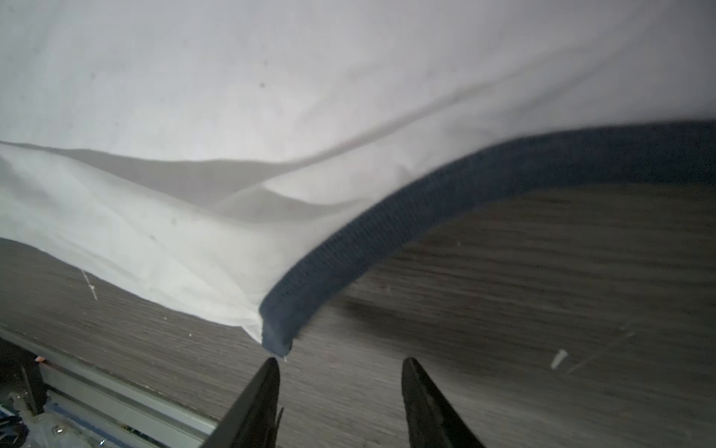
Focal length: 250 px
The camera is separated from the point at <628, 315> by 8 cm.
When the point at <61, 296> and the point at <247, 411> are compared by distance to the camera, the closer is the point at <247, 411>.
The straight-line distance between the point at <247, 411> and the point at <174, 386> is 16 cm.
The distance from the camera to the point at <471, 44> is 8 cm.
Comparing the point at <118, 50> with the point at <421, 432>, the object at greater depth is the point at <118, 50>.
